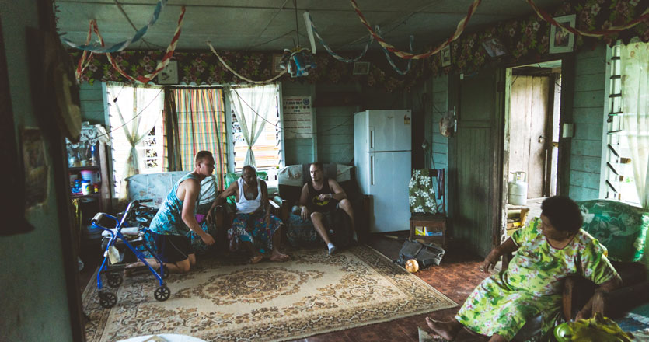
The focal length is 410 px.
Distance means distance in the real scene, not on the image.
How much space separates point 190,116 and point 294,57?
257 centimetres

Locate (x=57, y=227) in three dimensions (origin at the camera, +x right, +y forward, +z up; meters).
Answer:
(-0.95, 1.46, -0.20)

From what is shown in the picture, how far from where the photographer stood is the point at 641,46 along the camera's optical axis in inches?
114

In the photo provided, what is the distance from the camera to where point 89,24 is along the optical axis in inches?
148

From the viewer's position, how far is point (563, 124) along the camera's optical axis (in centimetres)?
356

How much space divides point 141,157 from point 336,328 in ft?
12.4

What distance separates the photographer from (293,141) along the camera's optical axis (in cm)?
601

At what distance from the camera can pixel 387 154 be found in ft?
18.3

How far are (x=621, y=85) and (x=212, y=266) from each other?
4.04 metres

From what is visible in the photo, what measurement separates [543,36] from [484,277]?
2311mm

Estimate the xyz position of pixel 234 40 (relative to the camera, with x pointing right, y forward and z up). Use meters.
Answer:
(-1.08, 4.93, 1.56)

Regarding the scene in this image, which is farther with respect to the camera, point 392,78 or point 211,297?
point 392,78

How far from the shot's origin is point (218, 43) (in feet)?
16.8

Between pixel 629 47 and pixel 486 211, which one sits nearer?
pixel 629 47

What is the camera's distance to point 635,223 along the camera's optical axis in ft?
8.90

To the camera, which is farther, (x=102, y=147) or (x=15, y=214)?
(x=102, y=147)

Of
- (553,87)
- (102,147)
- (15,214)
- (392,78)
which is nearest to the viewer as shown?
(15,214)

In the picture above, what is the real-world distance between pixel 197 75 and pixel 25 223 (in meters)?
4.77

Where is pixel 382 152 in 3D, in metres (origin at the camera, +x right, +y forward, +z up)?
(0.78, 5.55, 0.25)

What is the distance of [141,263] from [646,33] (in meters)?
4.48

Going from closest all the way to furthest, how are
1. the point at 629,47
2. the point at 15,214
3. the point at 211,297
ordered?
the point at 15,214 → the point at 629,47 → the point at 211,297

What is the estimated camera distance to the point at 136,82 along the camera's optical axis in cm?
525

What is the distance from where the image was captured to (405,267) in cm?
430
